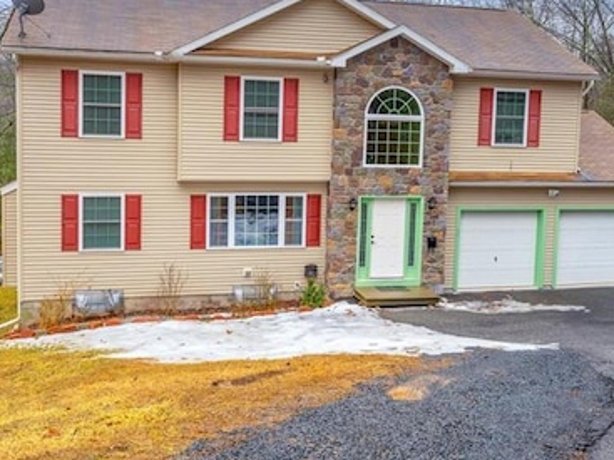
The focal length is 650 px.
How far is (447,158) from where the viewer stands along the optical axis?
1391cm

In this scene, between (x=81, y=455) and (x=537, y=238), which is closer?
(x=81, y=455)

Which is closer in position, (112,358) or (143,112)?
(112,358)

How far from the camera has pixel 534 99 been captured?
14.6 metres

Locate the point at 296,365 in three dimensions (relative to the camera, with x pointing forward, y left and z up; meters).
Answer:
(9.17, 0.14, -1.87)

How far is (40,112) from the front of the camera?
1218 cm

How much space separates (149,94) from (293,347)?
19.2ft

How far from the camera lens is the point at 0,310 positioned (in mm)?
16132

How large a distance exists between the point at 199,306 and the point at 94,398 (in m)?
5.67

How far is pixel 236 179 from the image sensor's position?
1308 centimetres

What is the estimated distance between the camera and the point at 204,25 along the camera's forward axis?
13.9m

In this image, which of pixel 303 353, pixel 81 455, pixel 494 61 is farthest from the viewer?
pixel 494 61

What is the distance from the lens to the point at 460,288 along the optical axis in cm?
1469

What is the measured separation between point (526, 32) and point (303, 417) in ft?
43.1

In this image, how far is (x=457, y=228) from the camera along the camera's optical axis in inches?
570

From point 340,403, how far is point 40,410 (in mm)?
3457

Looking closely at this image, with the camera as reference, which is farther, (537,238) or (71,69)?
(537,238)

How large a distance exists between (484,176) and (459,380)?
7.30 meters

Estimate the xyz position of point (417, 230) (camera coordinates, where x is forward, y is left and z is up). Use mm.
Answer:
(14071, -2393, 14)

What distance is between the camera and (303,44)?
13.2 m

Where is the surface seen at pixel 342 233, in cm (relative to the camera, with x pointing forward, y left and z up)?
(1369, -74, -6)

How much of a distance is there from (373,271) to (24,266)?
7026 mm

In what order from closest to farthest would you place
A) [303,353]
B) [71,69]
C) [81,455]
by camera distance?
1. [81,455]
2. [303,353]
3. [71,69]
